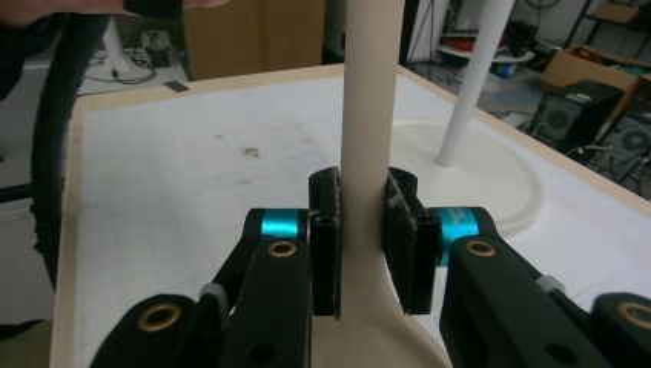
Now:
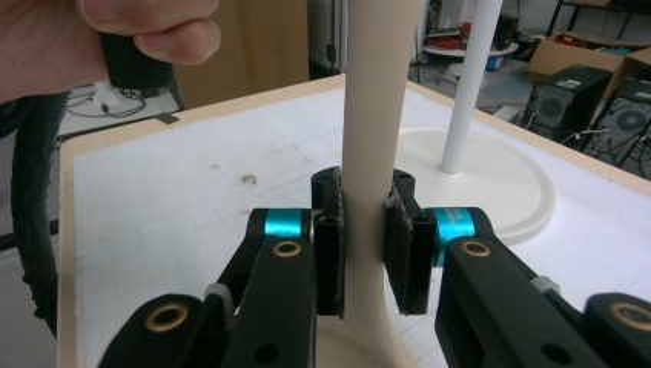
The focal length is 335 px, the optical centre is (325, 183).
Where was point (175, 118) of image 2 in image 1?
[185, 88]
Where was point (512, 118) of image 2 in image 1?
[518, 126]
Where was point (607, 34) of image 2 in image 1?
[624, 52]
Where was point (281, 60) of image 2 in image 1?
[295, 44]
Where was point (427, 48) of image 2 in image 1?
[442, 47]
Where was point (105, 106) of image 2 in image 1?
[115, 72]
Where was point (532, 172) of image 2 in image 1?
[525, 173]
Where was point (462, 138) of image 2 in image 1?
[462, 133]
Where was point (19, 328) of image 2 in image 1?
[14, 278]
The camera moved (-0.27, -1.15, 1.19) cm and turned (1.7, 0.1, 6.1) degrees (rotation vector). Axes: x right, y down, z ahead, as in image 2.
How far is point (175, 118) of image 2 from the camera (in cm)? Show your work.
In image 1: (185, 88)
Lens distortion: small
Corrected for the turn = (185, 88) rotated by (-1.7, -0.1, -6.1) degrees = (177, 114)
Disparity in y = 114 - 118 = -4 px, too small to triangulate
Estimated depth ≈ 51.5 cm
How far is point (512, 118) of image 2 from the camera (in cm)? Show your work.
In image 1: (518, 126)
Lens distortion: small
Corrected for the turn = (518, 126) rotated by (-1.7, -0.1, -6.1) degrees = (510, 116)
Disparity in x = 510 - 512 = -2 px, too small to triangulate
Estimated depth ≈ 163.2 cm
